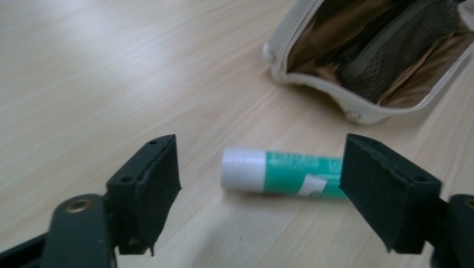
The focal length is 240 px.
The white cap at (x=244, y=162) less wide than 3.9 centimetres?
Yes

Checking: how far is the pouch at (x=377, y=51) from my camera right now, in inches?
7.1 inches

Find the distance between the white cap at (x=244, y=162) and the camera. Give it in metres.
0.145 metres

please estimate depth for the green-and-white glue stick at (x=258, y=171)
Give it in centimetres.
14.3 centimetres

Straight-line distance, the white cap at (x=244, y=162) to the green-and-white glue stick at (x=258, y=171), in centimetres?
1.0 centimetres

